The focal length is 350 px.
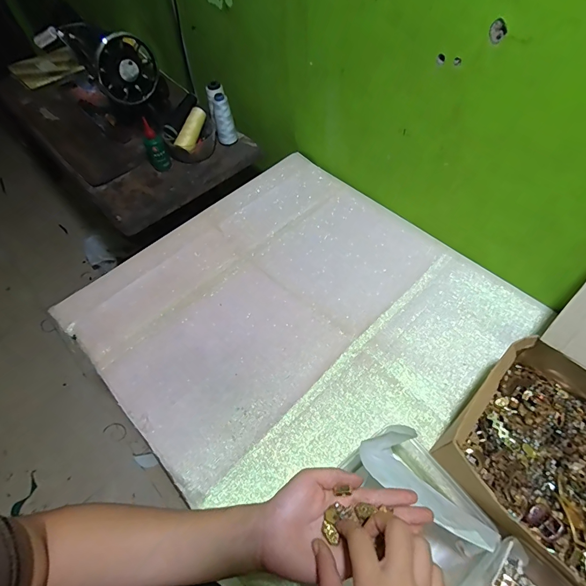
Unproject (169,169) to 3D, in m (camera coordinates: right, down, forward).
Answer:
(-0.292, -0.292, 0.833)

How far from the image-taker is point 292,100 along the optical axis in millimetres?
759

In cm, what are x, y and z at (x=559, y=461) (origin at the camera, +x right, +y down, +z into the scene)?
(32.9, 20.9, 43.6)

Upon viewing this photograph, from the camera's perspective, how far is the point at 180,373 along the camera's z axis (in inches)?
22.47

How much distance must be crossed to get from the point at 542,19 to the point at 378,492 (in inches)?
20.36

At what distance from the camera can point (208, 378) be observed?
56.2cm

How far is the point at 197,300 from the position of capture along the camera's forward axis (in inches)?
25.20

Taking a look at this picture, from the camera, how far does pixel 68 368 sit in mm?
1327

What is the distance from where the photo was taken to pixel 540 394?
1.588 ft

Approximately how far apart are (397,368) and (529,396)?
0.176 meters

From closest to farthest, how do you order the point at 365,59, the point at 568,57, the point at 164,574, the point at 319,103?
the point at 164,574, the point at 568,57, the point at 365,59, the point at 319,103

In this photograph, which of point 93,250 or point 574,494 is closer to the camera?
point 574,494

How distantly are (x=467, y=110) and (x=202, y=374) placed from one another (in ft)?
1.814

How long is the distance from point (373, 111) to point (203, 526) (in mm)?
643

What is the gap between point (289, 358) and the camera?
1.872 feet

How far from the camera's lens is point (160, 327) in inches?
24.17

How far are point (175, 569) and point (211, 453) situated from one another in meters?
0.206

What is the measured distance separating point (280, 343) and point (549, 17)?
51.9 centimetres

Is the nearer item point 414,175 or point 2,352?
point 414,175

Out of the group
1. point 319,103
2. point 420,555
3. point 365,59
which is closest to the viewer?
point 420,555

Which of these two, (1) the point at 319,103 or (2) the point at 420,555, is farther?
(1) the point at 319,103

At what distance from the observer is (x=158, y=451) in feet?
1.644

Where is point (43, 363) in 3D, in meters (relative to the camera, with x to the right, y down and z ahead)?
(-0.959, 0.271, 1.355)
